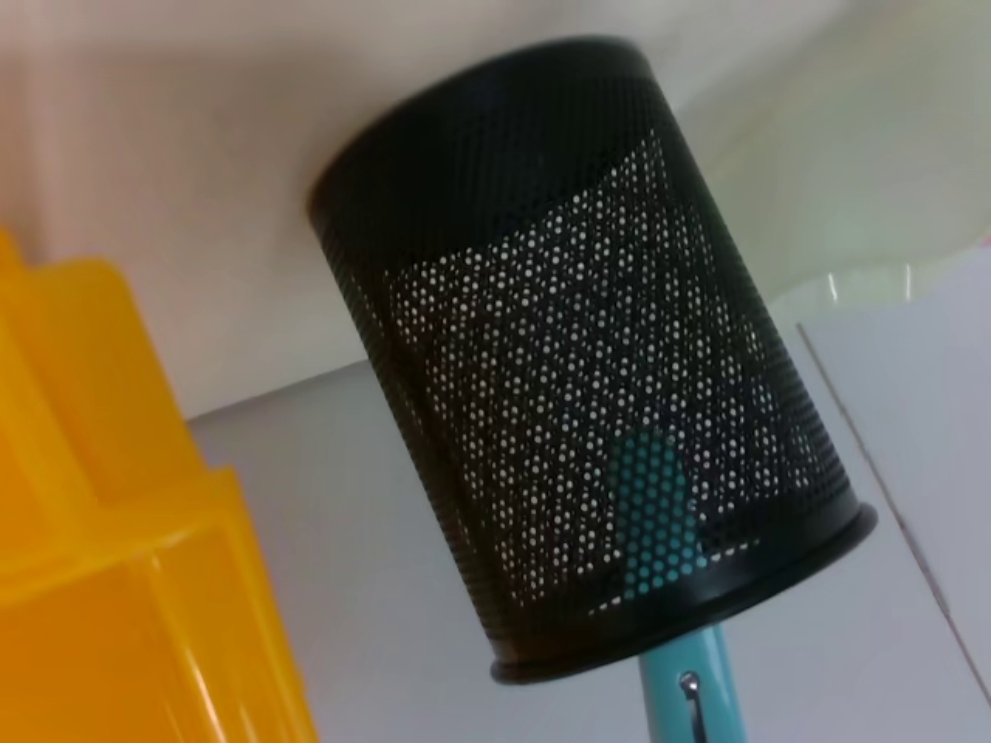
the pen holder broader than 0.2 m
no
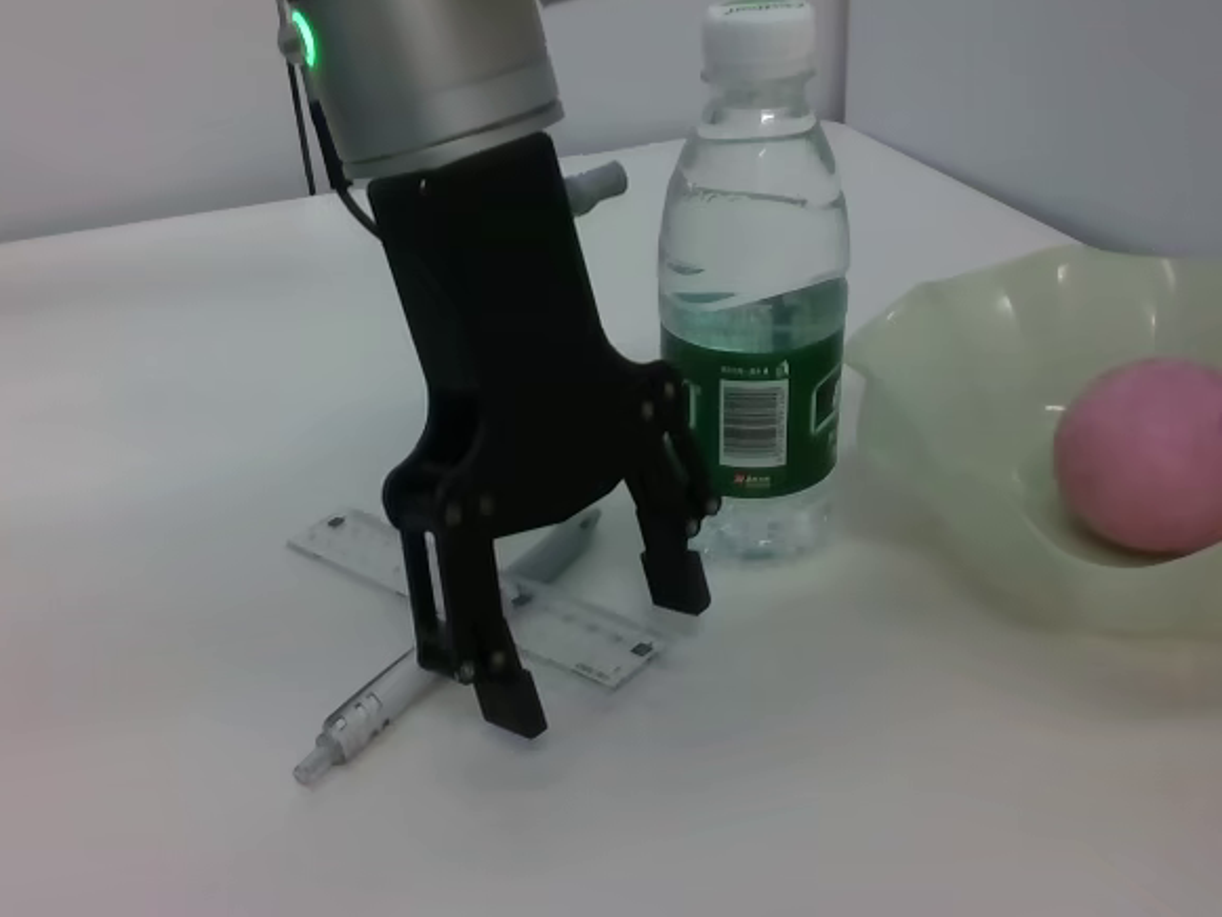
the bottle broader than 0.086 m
no
